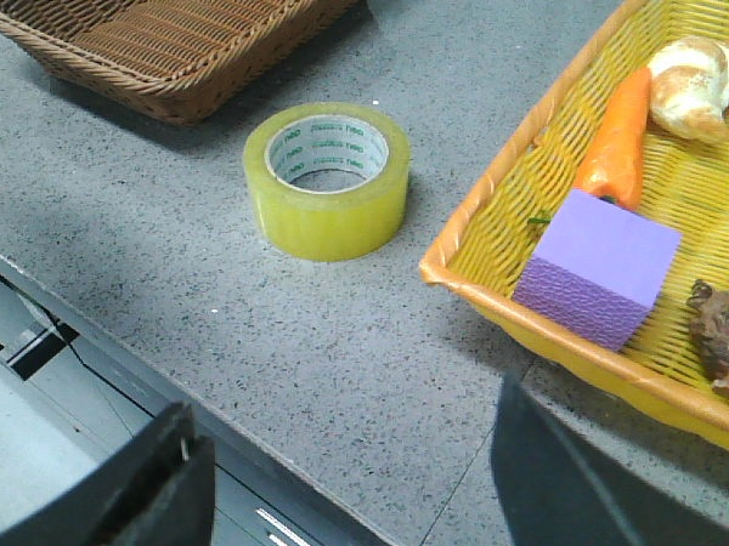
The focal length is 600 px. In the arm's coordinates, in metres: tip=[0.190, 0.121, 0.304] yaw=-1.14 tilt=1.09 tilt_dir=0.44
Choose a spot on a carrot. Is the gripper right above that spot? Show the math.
Carrot: at (614, 146)
Where the gripper would land: below the image
Offset right in the image ≈ 0.173 m
Offset up in the image ≈ 0.266 m
Image right, in the arm's axes = (cos(yaw), sin(yaw)) = (cos(-1.14), sin(-1.14)) = (0.418, -0.909)
Image up, in the arm's axes = (-sin(yaw), cos(yaw)) = (0.909, 0.418)
Move = offset right × image right + offset up × image up = 0.173 × (0.418, -0.909) + 0.266 × (0.909, 0.418) = (0.314, -0.046) m
Goal = tip + move = (0.190, 0.121) + (0.314, -0.046) = (0.504, 0.075) m
Length of the move = √(0.314² + (-0.046)²) = 0.317 m
Lined up (within 0.02 m)? 0.317 ≥ 0.02, so no
